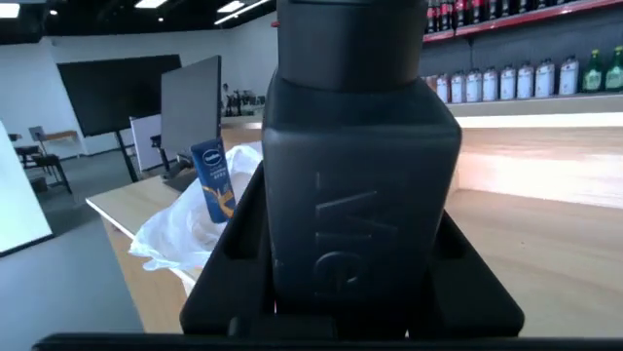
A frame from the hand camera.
- For this photo, is point (30, 201) or the bottle near (360, 175) closer to the camera? Format: JSON
- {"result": "bottle near (360, 175)"}
- Straight-line distance, point (504, 132) to the bottle near (360, 175) (millimetres)? Format: JSON
- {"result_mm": 623}
- Need to know the nearer one: point (277, 297) or point (504, 132). Format: JSON
- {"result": "point (277, 297)"}
- Which sits closer to the camera, point (347, 217) or point (604, 108), in this frame? Format: JSON
- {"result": "point (347, 217)"}
- In three-dimensional space, how far apart are point (604, 108) and point (344, 276) (millimetres)? Format: JSON
- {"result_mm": 528}
- Need depth of point (344, 276) from the camera. Give it in millimetres. Format: JSON
- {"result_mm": 70}
- Find the depth of point (323, 260). Give it in millimetres. Format: JSON
- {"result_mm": 68}
